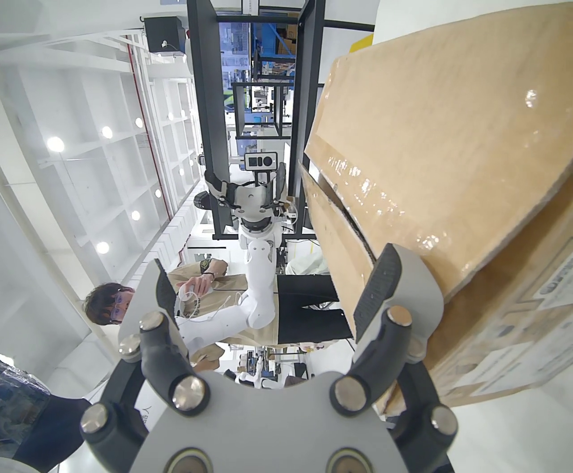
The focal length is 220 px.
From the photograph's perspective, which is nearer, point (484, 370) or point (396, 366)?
point (396, 366)

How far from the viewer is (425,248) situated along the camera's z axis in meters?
0.093

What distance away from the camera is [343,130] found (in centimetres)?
20.0

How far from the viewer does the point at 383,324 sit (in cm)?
7.2

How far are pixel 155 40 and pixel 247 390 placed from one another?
14.124 feet

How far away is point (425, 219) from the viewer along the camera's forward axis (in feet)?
0.312

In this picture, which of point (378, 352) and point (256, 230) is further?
point (256, 230)

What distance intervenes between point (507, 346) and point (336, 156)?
0.592 feet

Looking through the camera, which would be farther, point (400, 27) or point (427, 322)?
point (400, 27)

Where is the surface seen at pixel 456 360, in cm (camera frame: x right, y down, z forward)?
(8.0, 5.6, 9.5)

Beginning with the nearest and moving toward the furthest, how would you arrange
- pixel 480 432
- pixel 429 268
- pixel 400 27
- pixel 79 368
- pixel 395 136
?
pixel 429 268
pixel 395 136
pixel 480 432
pixel 400 27
pixel 79 368

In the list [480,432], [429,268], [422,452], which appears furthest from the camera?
[480,432]

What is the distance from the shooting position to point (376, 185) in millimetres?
137

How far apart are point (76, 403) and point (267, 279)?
48.0 cm

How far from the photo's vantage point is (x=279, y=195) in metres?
0.364

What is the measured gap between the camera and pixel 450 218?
3.25 inches

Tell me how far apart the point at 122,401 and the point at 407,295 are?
9.9cm

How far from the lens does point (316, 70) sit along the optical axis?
1.975 ft

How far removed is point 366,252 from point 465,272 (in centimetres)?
7.7

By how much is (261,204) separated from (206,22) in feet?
2.194

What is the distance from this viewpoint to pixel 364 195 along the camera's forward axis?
14.8 centimetres

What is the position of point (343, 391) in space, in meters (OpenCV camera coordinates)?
(0.016, 0.040, 0.056)

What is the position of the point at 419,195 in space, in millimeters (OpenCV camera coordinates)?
(65, -20, 99)
